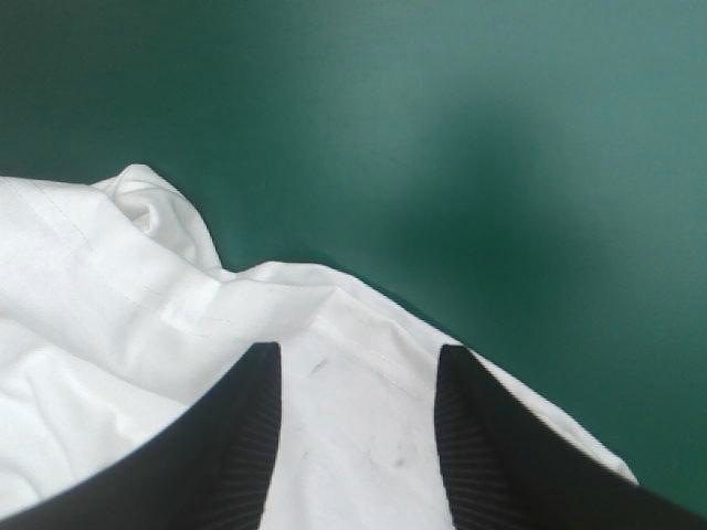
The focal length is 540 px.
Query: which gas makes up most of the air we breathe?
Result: nitrogen
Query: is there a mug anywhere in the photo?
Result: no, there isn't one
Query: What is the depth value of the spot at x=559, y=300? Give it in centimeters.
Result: 18.3
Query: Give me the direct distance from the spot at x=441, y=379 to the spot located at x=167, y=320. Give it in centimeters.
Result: 13.3
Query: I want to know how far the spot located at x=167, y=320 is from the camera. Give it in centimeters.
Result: 21.1
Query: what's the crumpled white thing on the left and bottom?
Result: it's a piece of white fabric, maybe a cloth or a garment.
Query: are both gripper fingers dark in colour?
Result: yes, they are
